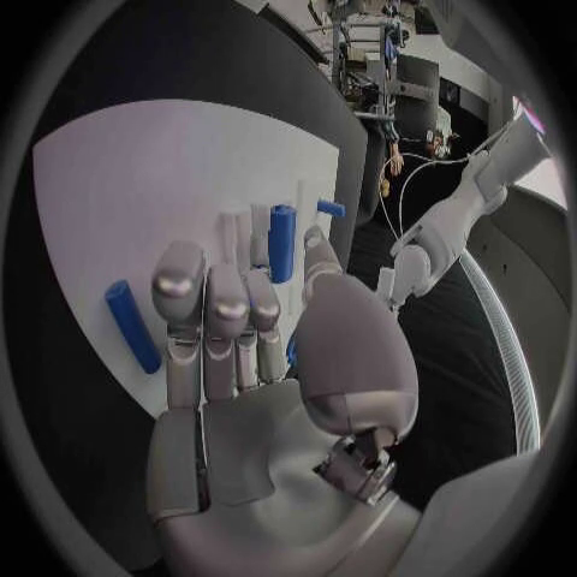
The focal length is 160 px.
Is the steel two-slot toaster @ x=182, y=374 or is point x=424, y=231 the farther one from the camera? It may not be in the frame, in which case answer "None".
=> None
Find an upright blue cylinder and give the pixel. It may not be in the frame, in which case answer "None".
=> x=283, y=243
